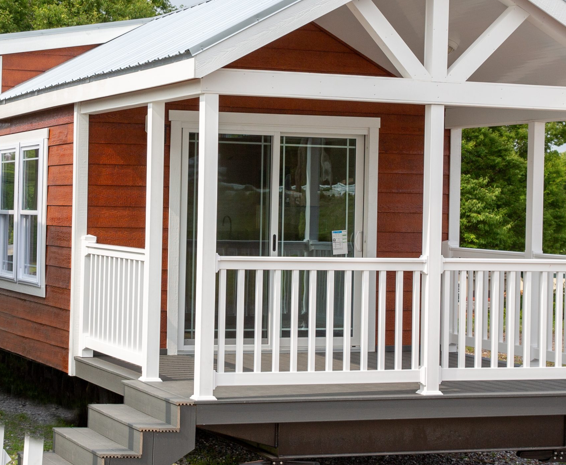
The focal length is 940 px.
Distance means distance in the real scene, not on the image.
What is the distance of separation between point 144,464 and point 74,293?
8.62 ft

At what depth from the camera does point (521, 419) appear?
22.3ft

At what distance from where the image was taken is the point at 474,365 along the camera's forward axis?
297 inches

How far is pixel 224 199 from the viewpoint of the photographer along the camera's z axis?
27.1 feet

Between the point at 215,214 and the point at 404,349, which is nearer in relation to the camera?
the point at 215,214

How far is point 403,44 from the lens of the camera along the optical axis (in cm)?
634

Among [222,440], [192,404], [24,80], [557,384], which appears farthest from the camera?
[24,80]

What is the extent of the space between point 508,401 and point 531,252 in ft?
8.26

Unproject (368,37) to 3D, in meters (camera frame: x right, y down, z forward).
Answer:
(0.73, -1.67, 8.02)

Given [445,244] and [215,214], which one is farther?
[445,244]

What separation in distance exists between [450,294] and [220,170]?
359 centimetres

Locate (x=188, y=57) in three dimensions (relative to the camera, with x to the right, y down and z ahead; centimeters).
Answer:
(-59, -109, 584)

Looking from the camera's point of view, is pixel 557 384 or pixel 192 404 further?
pixel 557 384

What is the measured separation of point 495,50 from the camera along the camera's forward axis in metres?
6.90

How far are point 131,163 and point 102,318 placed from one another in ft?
4.88

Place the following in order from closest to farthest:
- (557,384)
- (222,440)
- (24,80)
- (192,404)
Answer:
(192,404) → (557,384) → (222,440) → (24,80)

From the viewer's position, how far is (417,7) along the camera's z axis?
7462 millimetres

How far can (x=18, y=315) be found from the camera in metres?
9.70

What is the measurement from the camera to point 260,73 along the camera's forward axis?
20.1 ft

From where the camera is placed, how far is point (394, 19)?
786 centimetres

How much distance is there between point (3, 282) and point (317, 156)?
3920mm

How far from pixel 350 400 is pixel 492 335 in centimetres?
167

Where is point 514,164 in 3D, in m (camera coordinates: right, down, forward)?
(7.05, -2.09, 28.54)
